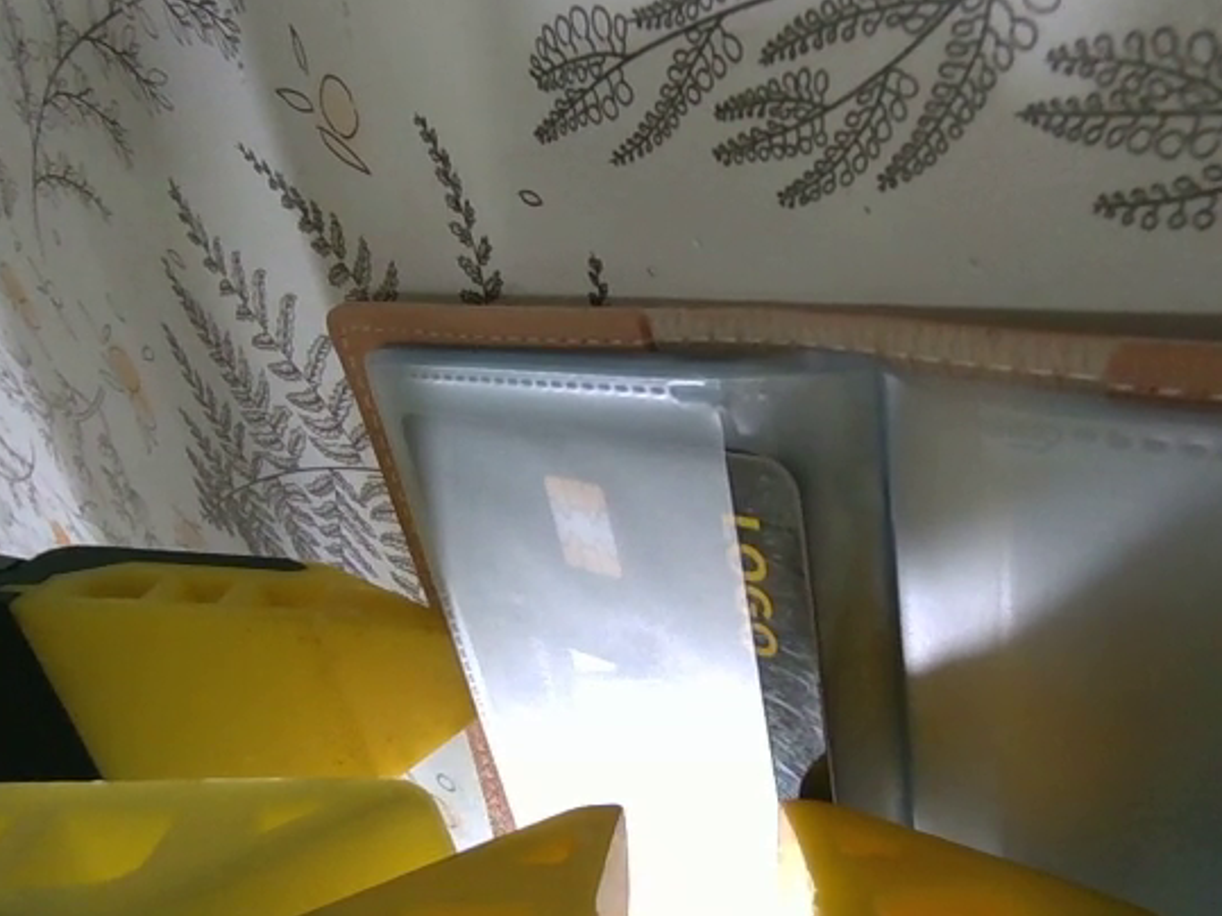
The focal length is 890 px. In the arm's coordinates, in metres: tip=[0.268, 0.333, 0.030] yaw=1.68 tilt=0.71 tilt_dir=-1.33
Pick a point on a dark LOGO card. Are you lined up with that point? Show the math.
Dark LOGO card: at (760, 588)
Where the gripper would land if it went straight down: (744, 804)
Error right in the picture ≈ 0.001 m
Error up in the picture ≈ 0.031 m
Picture right, in the arm's axes = (cos(yaw), sin(yaw)) = (cos(1.68), sin(1.68)) = (-0.109, 0.994)
Picture up, in the arm's axes = (-sin(yaw), cos(yaw)) = (-0.994, -0.109)
Move = error right × picture right + error up × picture up = 0.001 × (-0.109, 0.994) + 0.031 × (-0.994, -0.109) = (-0.031, -0.002) m
Goal = tip + move = (0.268, 0.333) + (-0.031, -0.002) = (0.237, 0.331) m
Distance to move = √((-0.031)² + (-0.002)²) = 0.031 m
Lined up (within 0.02 m)? 0.031 ≥ 0.02, so no
